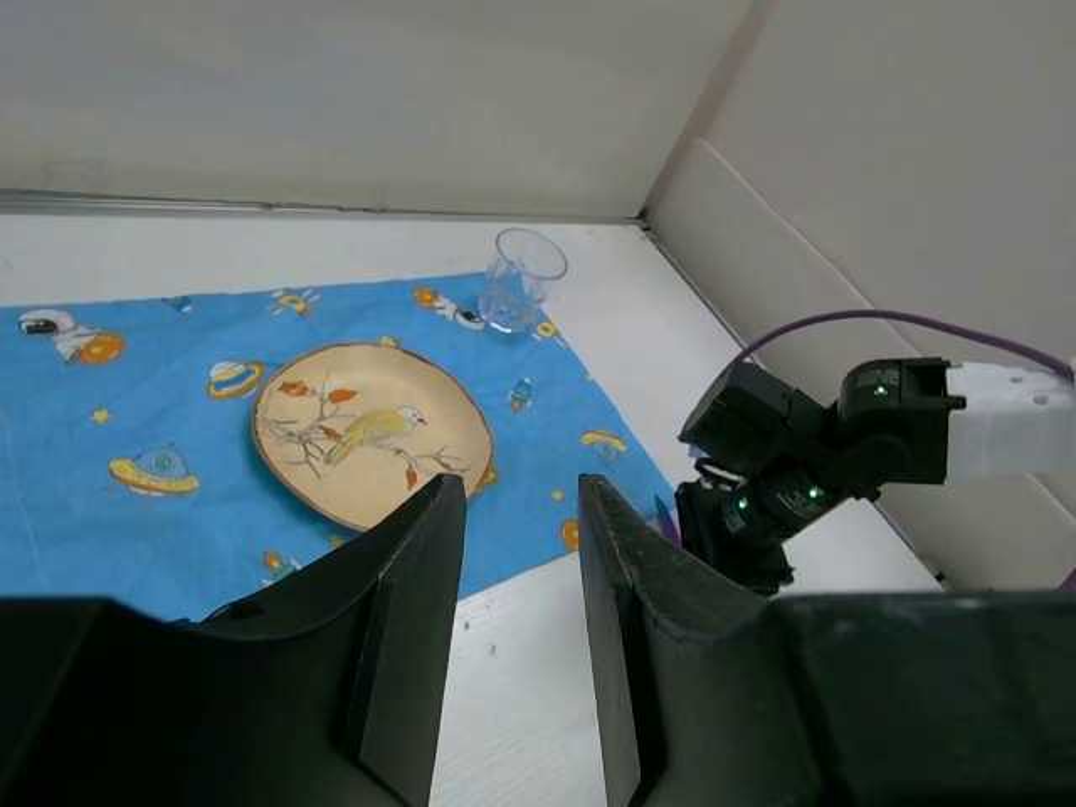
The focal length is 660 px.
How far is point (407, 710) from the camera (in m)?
0.092
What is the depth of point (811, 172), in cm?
87.4
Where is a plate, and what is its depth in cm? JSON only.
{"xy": [360, 424], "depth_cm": 56.9}
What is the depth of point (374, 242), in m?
0.755
